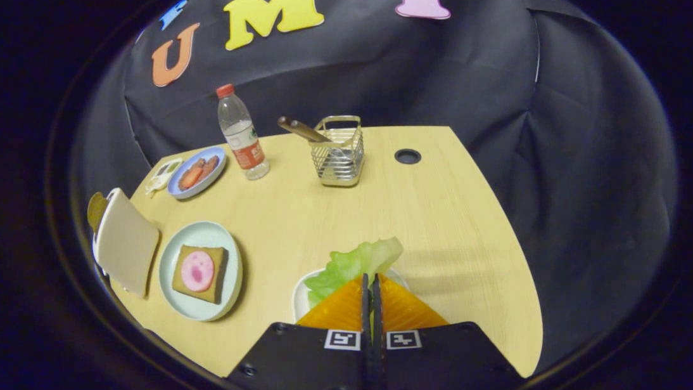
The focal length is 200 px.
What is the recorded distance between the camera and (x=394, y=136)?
48.4cm

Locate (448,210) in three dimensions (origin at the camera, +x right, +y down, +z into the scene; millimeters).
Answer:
(155, 28, 286)

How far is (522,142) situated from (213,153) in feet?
3.395

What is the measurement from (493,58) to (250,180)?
82.7 centimetres

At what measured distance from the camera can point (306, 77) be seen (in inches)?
20.86

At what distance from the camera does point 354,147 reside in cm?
32.3

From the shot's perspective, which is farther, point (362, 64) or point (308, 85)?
point (308, 85)

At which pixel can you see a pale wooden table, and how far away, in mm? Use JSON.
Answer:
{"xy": [457, 209], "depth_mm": 284}

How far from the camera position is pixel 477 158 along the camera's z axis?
2.215 feet

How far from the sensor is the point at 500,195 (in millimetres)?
663

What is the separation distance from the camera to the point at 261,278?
0.244 meters

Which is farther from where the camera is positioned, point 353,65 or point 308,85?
point 308,85

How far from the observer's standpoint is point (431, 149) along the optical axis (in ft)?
1.374

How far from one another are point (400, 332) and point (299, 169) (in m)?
0.403

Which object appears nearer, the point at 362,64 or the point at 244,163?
the point at 244,163

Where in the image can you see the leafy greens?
(358, 264)

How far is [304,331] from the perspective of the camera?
6.7cm

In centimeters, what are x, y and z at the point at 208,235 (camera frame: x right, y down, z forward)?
(-24.5, 8.2, 29.0)

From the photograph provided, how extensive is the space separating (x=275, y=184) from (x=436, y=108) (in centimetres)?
56.7
